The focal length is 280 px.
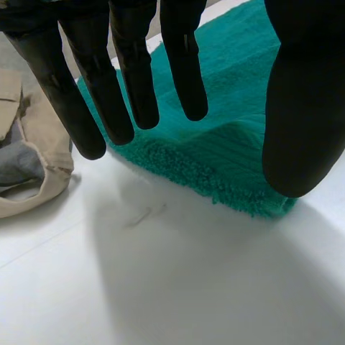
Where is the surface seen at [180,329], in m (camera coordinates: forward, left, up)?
(0.114, -0.003, -0.064)

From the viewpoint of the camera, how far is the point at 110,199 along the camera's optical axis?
0.621ft

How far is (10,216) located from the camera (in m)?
0.20

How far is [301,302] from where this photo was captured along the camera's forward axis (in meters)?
0.11

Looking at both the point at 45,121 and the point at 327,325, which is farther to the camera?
the point at 45,121

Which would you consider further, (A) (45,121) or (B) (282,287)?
(A) (45,121)

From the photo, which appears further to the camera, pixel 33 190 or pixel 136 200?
pixel 33 190

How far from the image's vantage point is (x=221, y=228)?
138 millimetres

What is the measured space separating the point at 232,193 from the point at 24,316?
0.406 ft

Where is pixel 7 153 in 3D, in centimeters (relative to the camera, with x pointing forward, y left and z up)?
(20.7, 12.0, 1.4)

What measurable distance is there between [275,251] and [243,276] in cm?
1.8

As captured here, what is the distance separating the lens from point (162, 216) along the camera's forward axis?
159 mm

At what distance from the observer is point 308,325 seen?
0.330ft

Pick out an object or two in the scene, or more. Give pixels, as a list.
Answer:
- towel (236, 144)

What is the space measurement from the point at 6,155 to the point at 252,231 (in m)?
0.18

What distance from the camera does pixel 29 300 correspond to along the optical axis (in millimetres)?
148

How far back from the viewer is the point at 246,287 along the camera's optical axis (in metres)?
0.12
